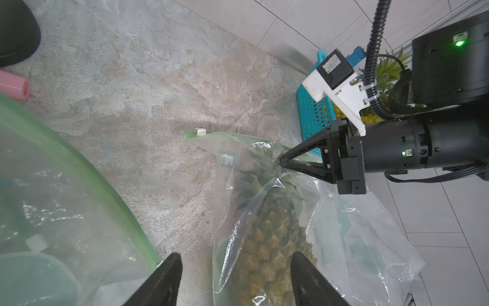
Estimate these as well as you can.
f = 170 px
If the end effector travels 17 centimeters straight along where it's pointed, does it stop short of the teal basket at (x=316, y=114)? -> Yes.
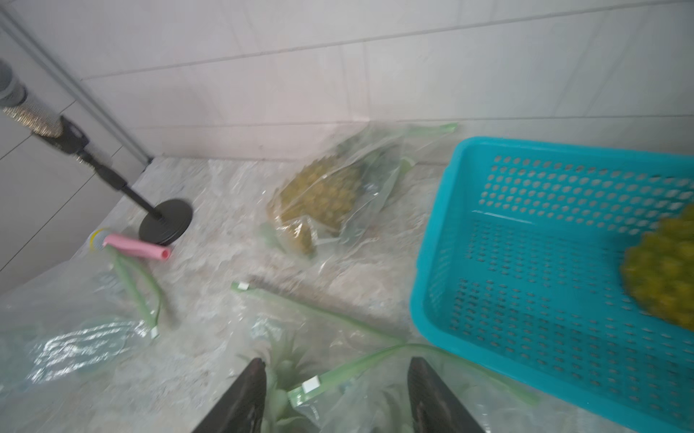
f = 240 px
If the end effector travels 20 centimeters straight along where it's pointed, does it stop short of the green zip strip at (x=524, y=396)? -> No.
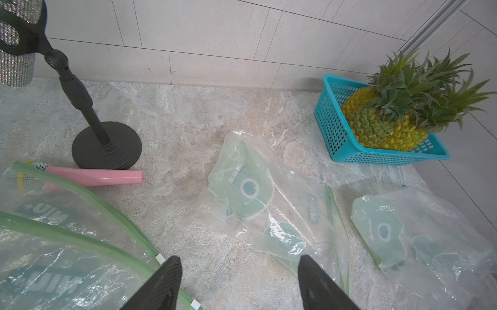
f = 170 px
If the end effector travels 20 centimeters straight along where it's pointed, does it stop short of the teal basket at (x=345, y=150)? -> Yes.
